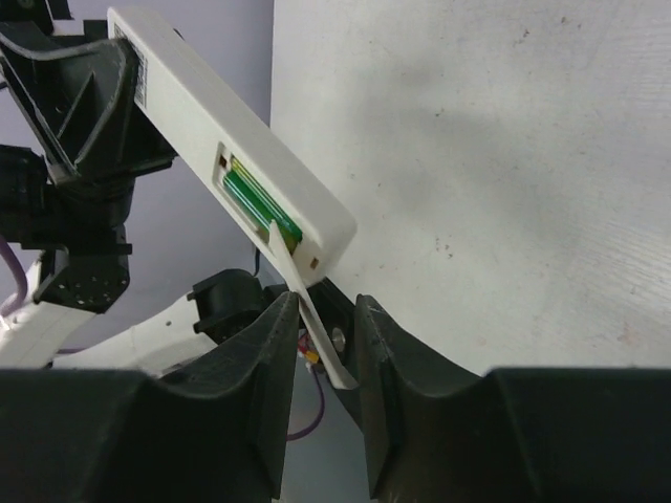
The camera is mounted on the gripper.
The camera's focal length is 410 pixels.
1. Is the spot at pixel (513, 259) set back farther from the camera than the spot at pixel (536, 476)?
Yes.
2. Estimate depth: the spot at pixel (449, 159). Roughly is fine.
From where the picture was taken, the spot at pixel (449, 159) is about 31 cm away.
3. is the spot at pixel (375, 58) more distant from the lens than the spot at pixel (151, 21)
Yes.
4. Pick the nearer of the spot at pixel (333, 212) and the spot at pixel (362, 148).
Comparing the spot at pixel (333, 212) and the spot at pixel (362, 148), the smaller distance from the camera belongs to the spot at pixel (333, 212).
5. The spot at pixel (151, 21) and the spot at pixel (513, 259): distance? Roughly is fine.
Between the spot at pixel (151, 21) and the spot at pixel (513, 259), the distance is 24 cm.
